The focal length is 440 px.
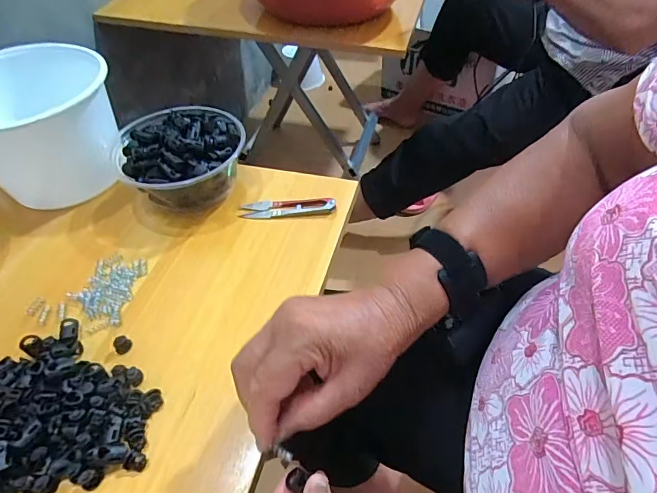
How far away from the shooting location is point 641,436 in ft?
0.51

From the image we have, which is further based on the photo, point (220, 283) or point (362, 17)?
point (362, 17)

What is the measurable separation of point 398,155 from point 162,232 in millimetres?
574

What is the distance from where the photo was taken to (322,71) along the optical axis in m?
1.58

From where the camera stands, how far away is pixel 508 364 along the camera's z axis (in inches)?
10.62

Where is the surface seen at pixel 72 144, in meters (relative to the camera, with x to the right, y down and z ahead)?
(-0.266, -0.107, 0.485)

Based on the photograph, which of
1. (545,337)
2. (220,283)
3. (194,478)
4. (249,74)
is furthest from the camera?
(249,74)

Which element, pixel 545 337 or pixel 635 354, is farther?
pixel 545 337

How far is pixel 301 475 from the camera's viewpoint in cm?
28.2

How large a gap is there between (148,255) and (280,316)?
0.724 feet

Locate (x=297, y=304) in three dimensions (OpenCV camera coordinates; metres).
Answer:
(-0.020, 0.039, 0.293)

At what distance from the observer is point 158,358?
1.219ft

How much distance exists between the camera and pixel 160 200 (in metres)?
0.49

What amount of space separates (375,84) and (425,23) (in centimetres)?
27.1

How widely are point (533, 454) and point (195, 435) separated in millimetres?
232

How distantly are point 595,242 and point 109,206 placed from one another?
480mm

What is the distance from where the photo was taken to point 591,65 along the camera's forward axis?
2.490ft

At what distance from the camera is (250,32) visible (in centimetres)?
79.6

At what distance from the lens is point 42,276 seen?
17.05 inches

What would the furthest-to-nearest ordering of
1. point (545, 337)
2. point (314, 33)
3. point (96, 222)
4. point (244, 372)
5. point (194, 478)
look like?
point (314, 33), point (96, 222), point (194, 478), point (244, 372), point (545, 337)

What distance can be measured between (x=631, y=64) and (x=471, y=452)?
2.597 feet

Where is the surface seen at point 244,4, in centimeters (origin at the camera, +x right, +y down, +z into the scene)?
(-15.2, -44.2, 81.7)
